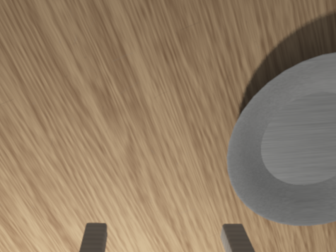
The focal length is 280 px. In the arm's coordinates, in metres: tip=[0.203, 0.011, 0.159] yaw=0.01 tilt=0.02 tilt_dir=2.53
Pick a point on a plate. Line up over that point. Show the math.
Plate: pixel (292, 146)
Going straight down, the gripper lands at: (153, 102)
Gap right in the picture: about 0.139 m
Gap up in the picture: about -0.041 m
Picture right, in the arm's axes = (cos(yaw), sin(yaw)) = (cos(0.01), sin(0.01)) = (1.000, 0.010)
Picture up, in the arm's axes = (-sin(yaw), cos(yaw)) = (-0.010, 1.000)
Move = gap right * picture right + gap up * picture up = 0.139 * (1.000, 0.010) + (-0.041) * (-0.010, 1.000) = (0.139, -0.040) m
New position = tip + move = (0.203, 0.011) + (0.139, -0.040) = (0.342, -0.029) m
Distance to move = sqrt(0.139^2 + (-0.040)^2) = 0.145 m
Lined up before moving (within 0.02 m)? 0.145 >= 0.02, so no
